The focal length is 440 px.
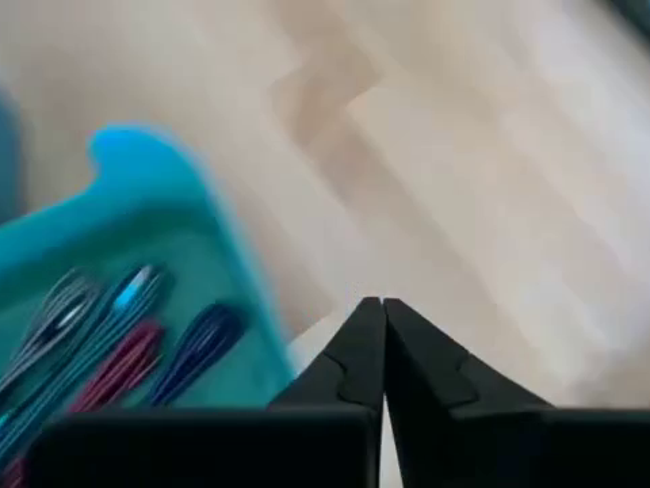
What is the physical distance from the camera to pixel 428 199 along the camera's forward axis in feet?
1.051

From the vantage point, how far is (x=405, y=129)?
0.334 meters

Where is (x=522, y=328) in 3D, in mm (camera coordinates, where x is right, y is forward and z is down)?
(136, 296, 58)

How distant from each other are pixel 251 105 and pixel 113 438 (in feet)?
1.090

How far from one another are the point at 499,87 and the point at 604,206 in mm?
122

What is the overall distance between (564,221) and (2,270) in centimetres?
38.5

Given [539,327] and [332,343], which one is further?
[539,327]

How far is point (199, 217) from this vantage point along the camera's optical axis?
1.020 ft

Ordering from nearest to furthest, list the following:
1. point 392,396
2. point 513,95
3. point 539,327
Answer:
point 392,396 → point 539,327 → point 513,95

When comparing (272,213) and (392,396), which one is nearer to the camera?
(392,396)

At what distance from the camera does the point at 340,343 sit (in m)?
0.079

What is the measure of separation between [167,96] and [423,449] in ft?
1.107

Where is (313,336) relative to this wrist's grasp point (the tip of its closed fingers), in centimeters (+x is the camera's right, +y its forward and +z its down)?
(-2.3, 18.9, 4.4)

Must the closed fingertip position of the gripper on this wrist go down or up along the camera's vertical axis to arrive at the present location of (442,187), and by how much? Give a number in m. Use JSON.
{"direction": "up", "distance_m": 0.060}

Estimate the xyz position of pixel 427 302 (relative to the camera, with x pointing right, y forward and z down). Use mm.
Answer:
(71, 302, 41)

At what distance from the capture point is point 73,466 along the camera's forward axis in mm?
35

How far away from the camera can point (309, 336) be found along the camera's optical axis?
0.298m

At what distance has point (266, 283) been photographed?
0.307 m

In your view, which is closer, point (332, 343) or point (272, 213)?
point (332, 343)

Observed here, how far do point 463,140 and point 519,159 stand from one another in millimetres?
44

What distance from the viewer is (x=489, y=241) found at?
312 mm

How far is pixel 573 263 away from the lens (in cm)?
30.7

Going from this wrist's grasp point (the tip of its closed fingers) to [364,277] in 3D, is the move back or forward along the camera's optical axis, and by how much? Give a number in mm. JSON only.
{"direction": "forward", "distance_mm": 198}

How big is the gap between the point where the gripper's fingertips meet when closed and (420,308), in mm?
200

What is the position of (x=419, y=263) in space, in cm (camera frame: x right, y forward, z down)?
(6.7, 30.9, 1.4)

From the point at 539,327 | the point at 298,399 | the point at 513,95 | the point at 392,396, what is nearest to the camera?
the point at 298,399

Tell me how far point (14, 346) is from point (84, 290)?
0.058 metres
